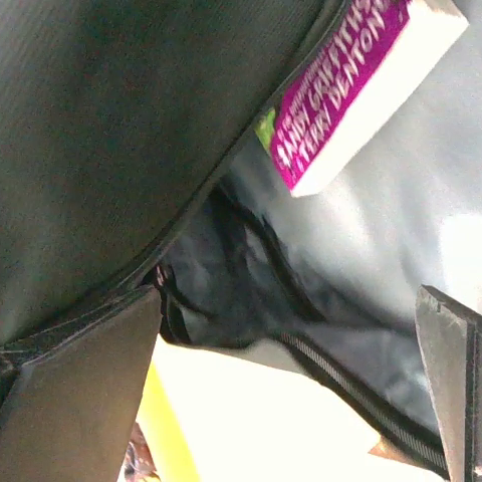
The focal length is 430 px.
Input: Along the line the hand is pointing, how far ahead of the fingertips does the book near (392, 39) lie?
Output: approximately 10.0 centimeters
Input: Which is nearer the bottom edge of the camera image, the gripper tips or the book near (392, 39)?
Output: the gripper tips
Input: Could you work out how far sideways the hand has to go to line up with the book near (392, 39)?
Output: 4.3 centimeters to the right
